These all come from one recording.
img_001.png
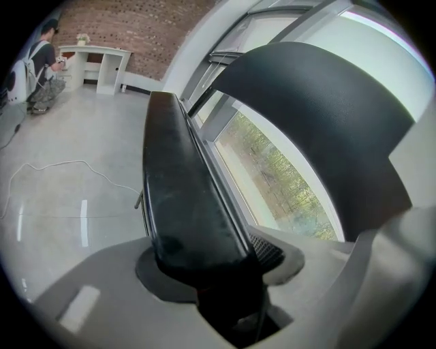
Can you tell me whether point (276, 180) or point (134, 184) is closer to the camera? point (276, 180)
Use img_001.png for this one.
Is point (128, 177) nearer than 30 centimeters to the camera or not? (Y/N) N.
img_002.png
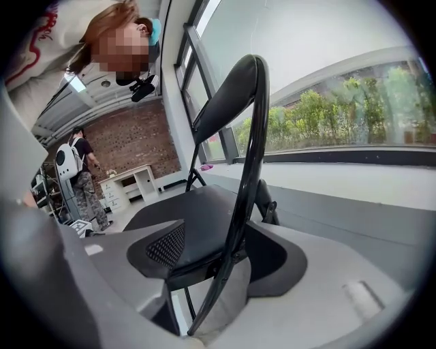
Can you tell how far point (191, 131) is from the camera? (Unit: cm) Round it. 170
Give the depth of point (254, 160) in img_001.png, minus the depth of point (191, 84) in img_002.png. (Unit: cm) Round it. -82
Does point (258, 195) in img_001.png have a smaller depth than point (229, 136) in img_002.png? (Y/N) Y.
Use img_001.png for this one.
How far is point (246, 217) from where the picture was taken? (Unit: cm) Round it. 49
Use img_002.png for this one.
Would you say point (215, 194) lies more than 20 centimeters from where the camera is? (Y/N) Y.
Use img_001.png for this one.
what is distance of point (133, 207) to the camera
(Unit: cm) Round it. 54
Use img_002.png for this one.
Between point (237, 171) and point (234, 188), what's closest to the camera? point (234, 188)
